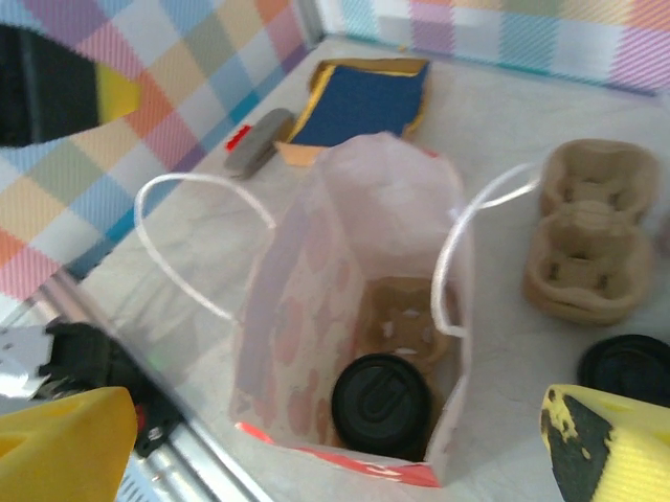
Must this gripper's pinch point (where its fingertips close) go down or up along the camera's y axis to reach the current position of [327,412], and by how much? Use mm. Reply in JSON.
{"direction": "down", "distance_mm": 126}

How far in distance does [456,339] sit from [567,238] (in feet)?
0.53

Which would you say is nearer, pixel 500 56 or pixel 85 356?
pixel 85 356

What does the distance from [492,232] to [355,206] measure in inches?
9.79

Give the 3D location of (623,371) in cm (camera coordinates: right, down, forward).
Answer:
(28.0, 11.4, 38.9)

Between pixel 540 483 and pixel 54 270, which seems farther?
pixel 54 270

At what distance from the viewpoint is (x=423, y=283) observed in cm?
47.5

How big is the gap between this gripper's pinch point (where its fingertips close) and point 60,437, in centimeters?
5.3

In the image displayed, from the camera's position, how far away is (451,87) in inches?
27.76

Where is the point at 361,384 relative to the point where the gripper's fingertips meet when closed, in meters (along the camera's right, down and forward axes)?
(0.026, 0.081, 0.267)

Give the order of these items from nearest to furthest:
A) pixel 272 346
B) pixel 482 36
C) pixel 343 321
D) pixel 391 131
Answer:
pixel 272 346 < pixel 343 321 < pixel 391 131 < pixel 482 36

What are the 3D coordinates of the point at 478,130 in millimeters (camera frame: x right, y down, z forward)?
(232, -191, 638)

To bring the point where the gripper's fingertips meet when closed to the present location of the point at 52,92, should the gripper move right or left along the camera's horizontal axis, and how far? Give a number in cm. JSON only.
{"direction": "left", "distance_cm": 15.3}

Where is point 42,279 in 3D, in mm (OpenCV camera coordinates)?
(-514, 49, 728)

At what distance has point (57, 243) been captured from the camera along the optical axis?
2.358ft

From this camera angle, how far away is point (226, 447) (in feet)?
1.61

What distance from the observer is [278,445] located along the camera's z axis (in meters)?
0.21

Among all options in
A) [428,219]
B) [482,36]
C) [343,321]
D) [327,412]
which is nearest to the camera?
[428,219]

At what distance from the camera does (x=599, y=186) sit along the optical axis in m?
0.49

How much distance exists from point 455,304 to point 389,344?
97 mm

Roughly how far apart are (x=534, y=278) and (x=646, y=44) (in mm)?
415

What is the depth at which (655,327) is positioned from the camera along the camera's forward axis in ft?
1.40

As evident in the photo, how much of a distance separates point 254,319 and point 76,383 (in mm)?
294

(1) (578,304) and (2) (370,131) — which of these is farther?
(2) (370,131)

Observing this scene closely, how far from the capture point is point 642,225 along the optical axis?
48.7 cm

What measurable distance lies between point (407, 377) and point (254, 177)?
484 mm

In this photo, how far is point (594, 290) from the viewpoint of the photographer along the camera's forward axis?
0.43 metres
